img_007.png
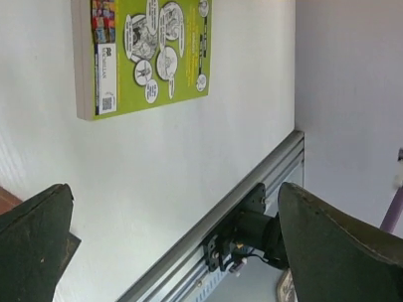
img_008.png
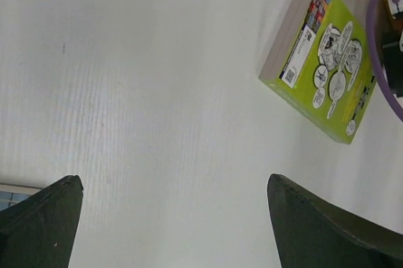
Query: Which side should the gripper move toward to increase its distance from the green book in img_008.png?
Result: Left.
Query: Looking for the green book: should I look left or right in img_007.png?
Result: Left.
